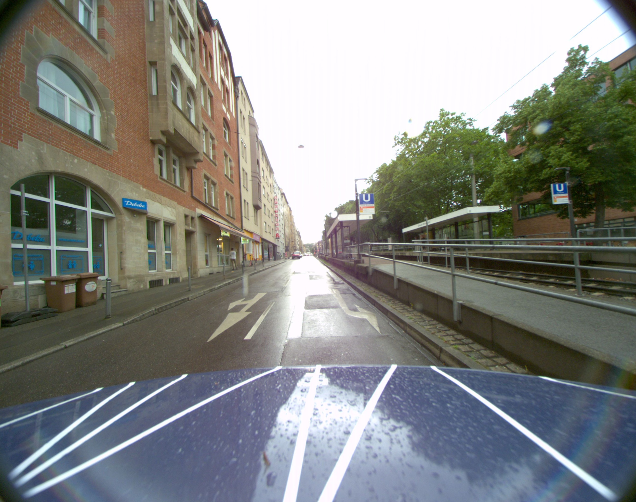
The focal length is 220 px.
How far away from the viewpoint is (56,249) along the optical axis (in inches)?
244

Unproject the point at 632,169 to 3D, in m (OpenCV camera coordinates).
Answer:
(18.18, -4.89, 12.97)

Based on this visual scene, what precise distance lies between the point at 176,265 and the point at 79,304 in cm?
532

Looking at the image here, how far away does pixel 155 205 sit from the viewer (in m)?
9.90

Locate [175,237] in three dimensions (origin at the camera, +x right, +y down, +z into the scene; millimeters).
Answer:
(-7265, -785, 11259)

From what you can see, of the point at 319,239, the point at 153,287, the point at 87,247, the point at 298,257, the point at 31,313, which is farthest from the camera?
the point at 298,257

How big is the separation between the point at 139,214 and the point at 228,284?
15.0 ft

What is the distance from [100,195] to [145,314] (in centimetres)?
465

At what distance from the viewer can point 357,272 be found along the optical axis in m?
10.1

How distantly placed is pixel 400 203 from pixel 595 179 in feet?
50.7

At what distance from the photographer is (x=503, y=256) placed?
40.8 ft

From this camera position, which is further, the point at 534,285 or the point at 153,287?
the point at 153,287

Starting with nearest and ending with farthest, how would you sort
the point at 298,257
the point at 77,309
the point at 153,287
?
the point at 77,309 < the point at 153,287 < the point at 298,257

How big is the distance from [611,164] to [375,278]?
17.8 m

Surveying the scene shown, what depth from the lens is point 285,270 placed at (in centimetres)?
2021

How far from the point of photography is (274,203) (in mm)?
45817

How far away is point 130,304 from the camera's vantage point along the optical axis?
6.90 m

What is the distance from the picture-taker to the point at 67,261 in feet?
21.1

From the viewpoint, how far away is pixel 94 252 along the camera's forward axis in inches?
310

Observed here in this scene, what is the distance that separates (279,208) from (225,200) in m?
36.1

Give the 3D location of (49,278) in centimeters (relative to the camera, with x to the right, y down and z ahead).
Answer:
(-719, 67, 596)

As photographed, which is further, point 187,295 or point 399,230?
point 399,230

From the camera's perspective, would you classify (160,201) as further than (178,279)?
No
